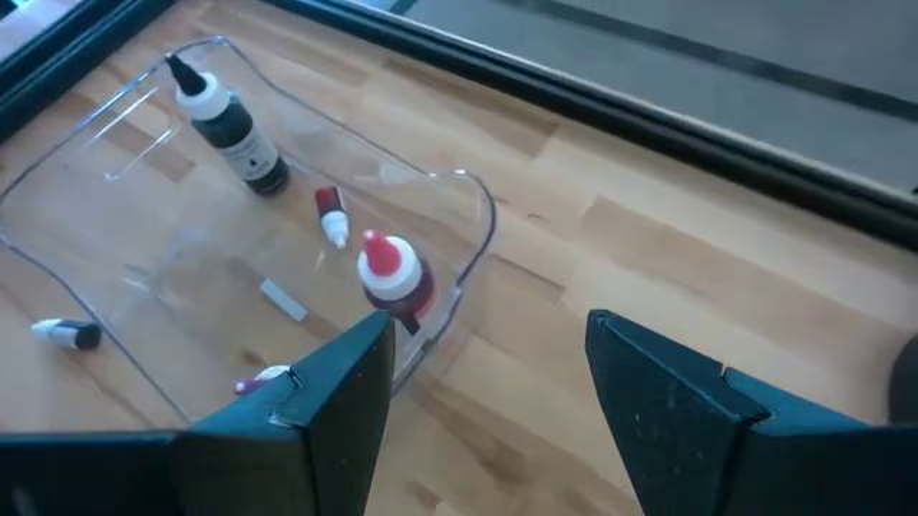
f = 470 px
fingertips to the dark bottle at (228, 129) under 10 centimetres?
No.

